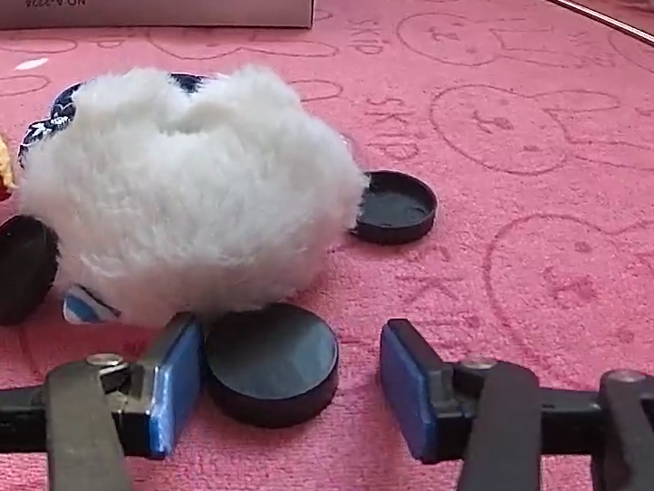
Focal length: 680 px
Operator: Compared with the white fluffy toy, does the black round lid have more room between it and the photo's top edge?
Robot: yes
Operator: Sweeping your eyes across from the right edge, would the white fluffy toy be seen before or after the midpoint?
Robot: after
